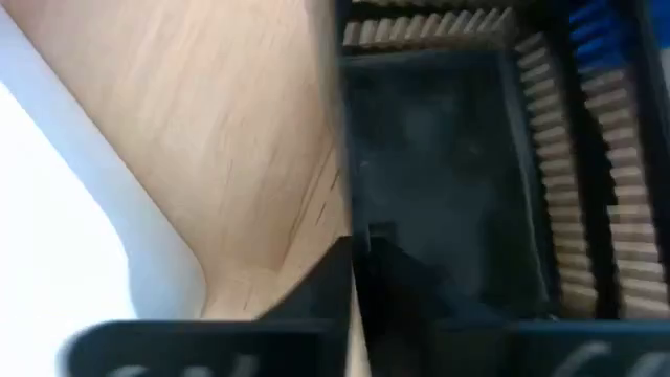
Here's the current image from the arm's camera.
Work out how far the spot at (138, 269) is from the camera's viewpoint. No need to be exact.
Its depth is about 8 centimeters.

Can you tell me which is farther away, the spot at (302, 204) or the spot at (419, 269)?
The farther one is the spot at (302, 204).

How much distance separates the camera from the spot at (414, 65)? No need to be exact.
Roughly 15 centimeters from the viewpoint.

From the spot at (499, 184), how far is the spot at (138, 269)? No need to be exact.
Straight line: 14 centimeters.

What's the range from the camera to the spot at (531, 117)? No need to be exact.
The depth is 15 centimeters.

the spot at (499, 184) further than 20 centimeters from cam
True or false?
false

